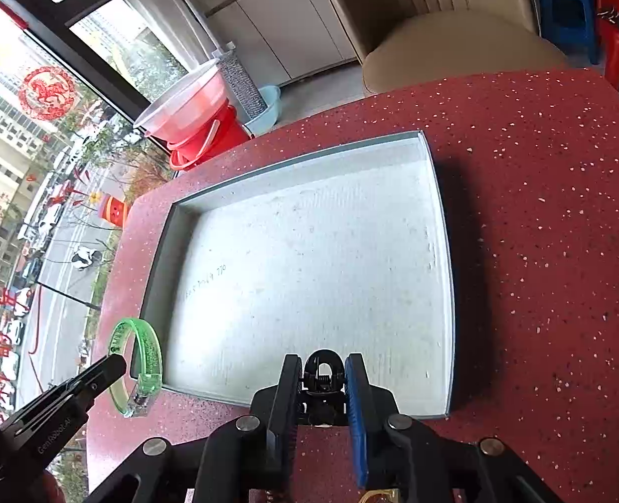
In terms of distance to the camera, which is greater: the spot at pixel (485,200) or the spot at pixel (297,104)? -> The spot at pixel (297,104)
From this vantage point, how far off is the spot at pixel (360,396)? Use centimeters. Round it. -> 8 cm
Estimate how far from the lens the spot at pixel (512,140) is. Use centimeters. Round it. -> 22 cm
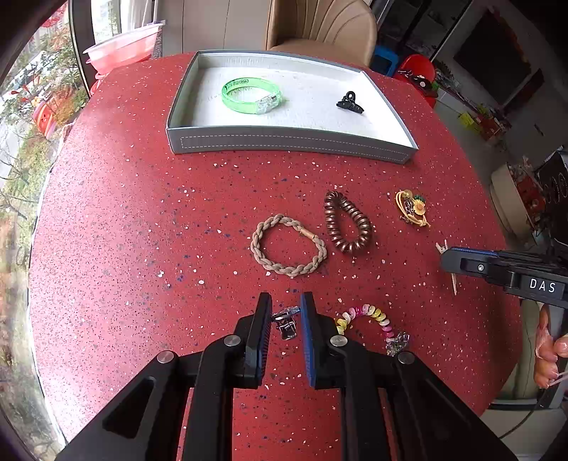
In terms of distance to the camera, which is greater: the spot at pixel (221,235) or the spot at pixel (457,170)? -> The spot at pixel (457,170)
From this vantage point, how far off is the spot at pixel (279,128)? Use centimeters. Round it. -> 18 cm
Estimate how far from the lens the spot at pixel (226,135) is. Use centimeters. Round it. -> 18 cm
